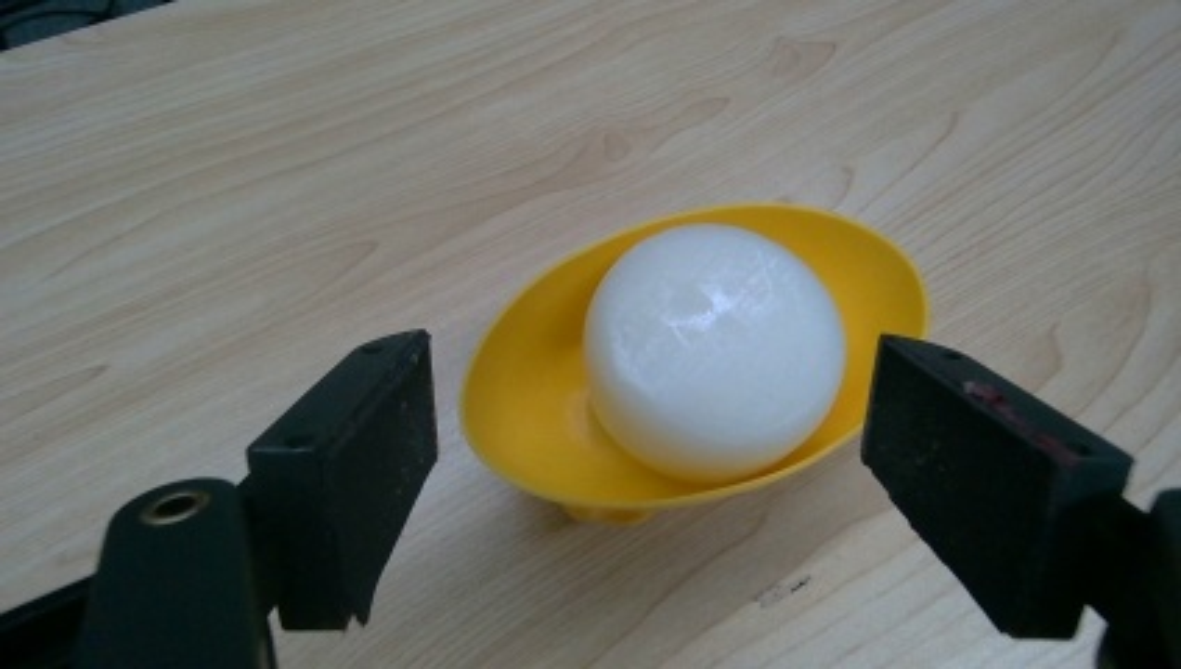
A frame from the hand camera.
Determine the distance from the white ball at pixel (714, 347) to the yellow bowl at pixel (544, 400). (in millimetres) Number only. 54
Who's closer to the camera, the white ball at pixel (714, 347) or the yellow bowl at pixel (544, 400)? white ball
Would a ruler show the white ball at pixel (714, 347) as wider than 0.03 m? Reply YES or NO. YES
